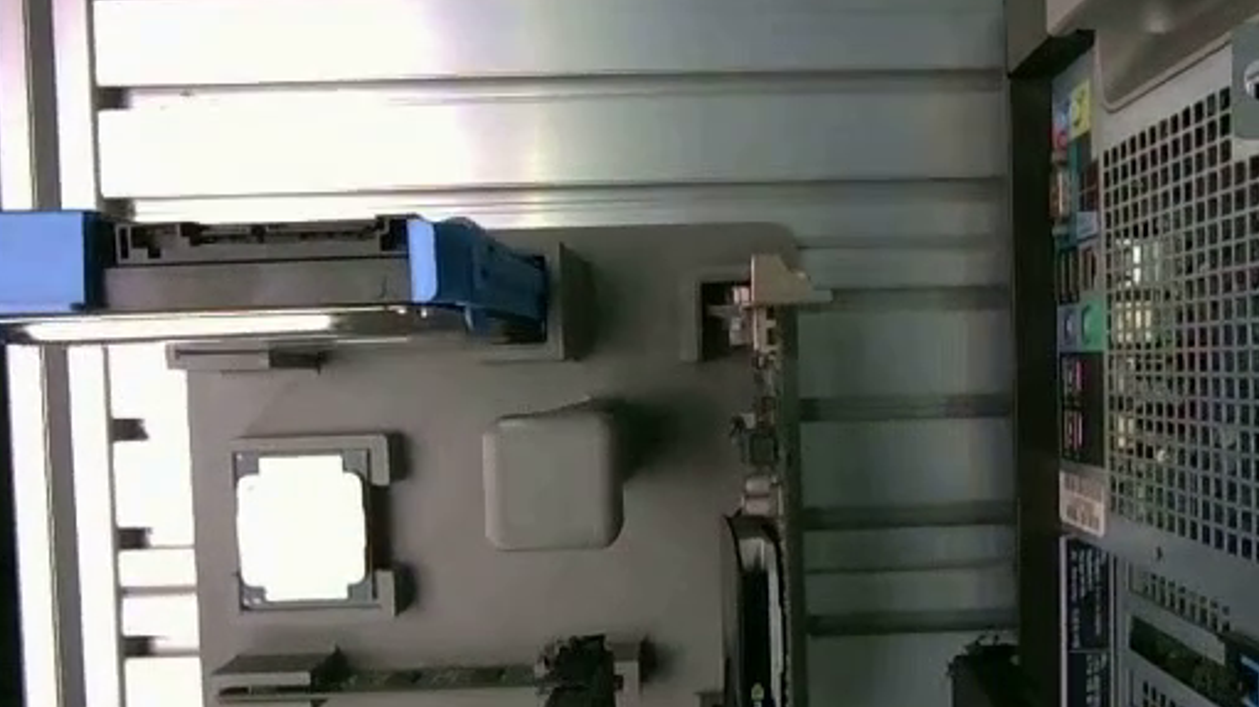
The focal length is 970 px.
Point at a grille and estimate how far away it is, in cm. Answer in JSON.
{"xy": [1183, 208], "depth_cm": 24.9}
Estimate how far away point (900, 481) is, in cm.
35.7
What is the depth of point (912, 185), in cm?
35.3
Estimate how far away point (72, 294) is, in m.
0.192
